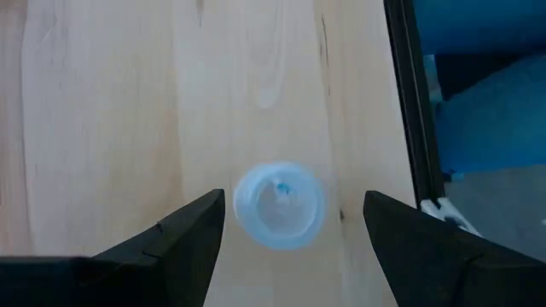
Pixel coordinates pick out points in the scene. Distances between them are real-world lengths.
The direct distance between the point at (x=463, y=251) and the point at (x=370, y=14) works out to 19 centimetres.
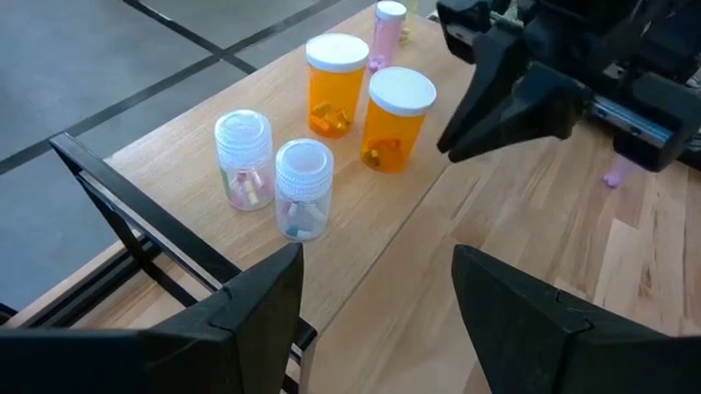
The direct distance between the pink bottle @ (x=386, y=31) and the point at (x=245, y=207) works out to 21 centimetres.
